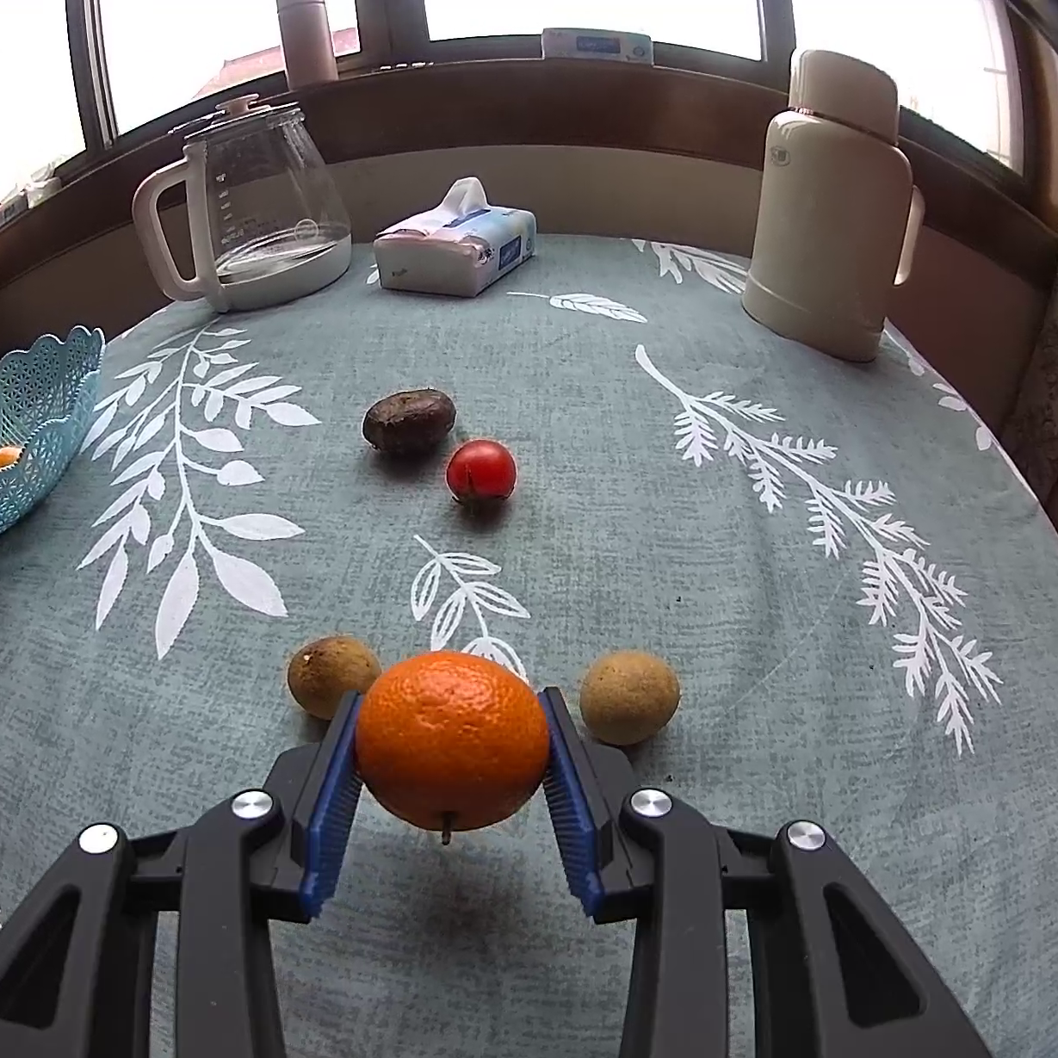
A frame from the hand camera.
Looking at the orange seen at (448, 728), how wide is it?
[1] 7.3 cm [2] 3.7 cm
[2]
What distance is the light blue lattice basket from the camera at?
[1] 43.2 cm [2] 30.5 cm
[2]
